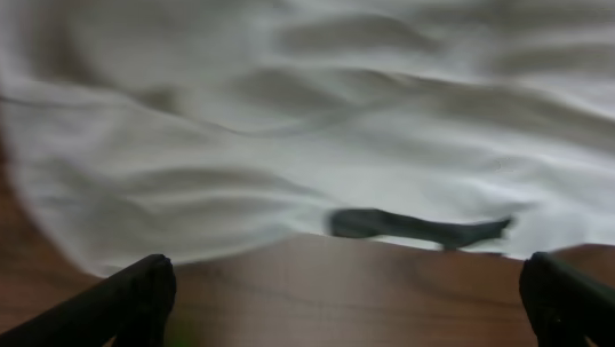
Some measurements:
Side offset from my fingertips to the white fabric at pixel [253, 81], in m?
Left by 0.036 m
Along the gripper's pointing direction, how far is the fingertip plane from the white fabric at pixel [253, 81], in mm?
Approximately 67 mm
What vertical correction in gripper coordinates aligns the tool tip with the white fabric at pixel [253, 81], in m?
Up by 0.030 m
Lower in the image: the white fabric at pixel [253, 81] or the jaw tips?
The jaw tips
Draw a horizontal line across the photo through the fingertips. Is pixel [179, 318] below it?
Yes
